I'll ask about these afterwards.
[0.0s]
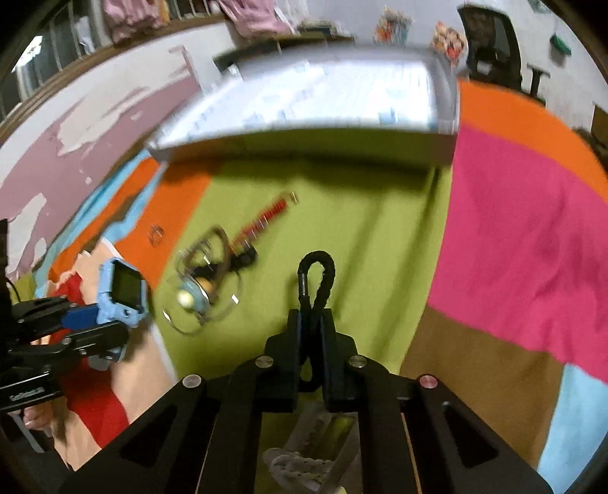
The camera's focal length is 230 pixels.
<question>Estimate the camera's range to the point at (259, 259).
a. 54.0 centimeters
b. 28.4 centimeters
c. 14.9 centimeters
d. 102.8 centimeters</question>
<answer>c. 14.9 centimeters</answer>
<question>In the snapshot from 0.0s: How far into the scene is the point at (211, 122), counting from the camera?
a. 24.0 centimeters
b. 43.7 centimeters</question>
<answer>a. 24.0 centimeters</answer>
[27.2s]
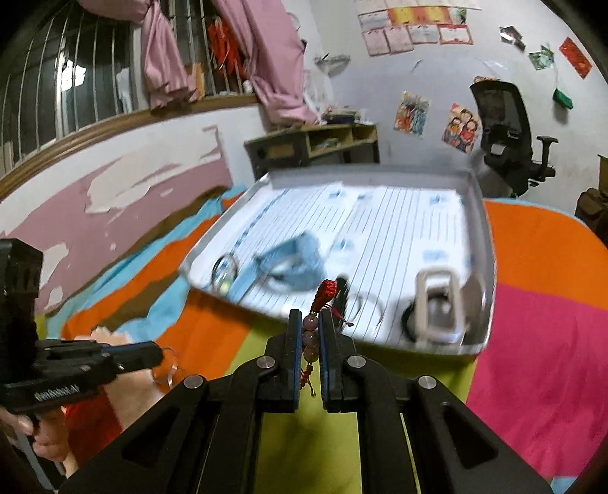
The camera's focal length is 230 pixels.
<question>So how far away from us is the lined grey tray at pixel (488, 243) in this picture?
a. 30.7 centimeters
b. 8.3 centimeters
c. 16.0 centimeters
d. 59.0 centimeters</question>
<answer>c. 16.0 centimeters</answer>
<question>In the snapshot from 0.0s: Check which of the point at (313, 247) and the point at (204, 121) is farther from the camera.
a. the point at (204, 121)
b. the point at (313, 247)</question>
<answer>a. the point at (204, 121)</answer>
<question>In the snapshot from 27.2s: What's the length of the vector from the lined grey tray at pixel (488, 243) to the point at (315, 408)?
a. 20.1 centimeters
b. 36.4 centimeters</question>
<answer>a. 20.1 centimeters</answer>
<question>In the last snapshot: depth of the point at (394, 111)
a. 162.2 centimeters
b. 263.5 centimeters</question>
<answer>a. 162.2 centimeters</answer>
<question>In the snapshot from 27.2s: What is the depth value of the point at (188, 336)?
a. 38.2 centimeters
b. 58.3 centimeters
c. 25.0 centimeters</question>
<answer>c. 25.0 centimeters</answer>
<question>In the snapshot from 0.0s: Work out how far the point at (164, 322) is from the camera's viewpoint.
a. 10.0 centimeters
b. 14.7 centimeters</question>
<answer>b. 14.7 centimeters</answer>
